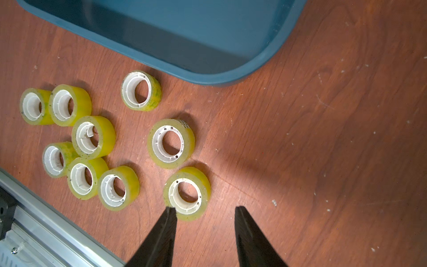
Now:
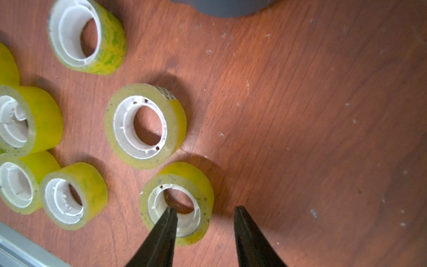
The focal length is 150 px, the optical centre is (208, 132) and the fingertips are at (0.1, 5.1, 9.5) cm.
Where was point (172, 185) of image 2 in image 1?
[185, 179]
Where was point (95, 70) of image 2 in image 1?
[143, 109]
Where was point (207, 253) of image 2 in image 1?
[205, 233]
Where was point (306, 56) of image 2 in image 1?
[263, 106]
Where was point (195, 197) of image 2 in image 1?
[199, 187]
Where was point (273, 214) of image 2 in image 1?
[249, 202]
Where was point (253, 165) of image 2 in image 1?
[235, 169]
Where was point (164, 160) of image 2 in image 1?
[180, 163]
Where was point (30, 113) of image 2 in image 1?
[101, 132]
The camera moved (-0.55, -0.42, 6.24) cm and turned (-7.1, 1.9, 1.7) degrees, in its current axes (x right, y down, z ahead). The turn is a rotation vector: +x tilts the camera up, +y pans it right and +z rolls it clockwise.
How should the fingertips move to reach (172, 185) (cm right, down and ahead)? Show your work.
Match in image 1: (185, 179)
Lens distortion: small
Corrected for the turn = (185, 179) rotated by (7.1, -1.9, -1.7) degrees = (182, 160)
Parallax in y = 160 − 185 = -25 px
Pixels from centre = 160 − 132 = 28 px
Depth = (focal length × move down − pixels from centre × move ahead) / parallax = (150 × (-0.42) − 28 × 6.24) / (-25) = (-63 − 174.72) / (-25) = -237.72 / (-25) = 9.5 cm
Right of the camera ≈ -2.3 cm
Down from the camera ≈ 3.1 cm
Offset = (right, down, depth) − fingertips = (-2.3, 3.1, 9.5) − (0.1, 5.1, 9.5) = (-2.4, -2.0, 0.0) cm
Is that point where the fingertips would close? maybe
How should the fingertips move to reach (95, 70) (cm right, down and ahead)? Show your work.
Match in image 1: (143, 109)
Lens distortion: small
Corrected for the turn = (143, 109) rotated by (7.1, -1.9, -1.7) degrees = (134, 91)
Parallax in x = 134 − 95 = 39 px
Pixels from centre = 134 − 208 = -74 px
Depth = (focal length × move right − pixels from centre × move ahead) / parallax = (150 × (-0.55) − (-74) × 6.24) / 39 = (-82.5 − (-461.76)) / 39 = 379.26 / 39 = 9.7 cm
Right of the camera ≈ -7.4 cm
Down from the camera ≈ -3.8 cm
Offset = (right, down, depth) − fingertips = (-7.4, -3.8, 9.7) − (0.1, 5.1, 9.5) = (-7.5, -8.9, 0.2) cm
Is that point where the fingertips would close? no
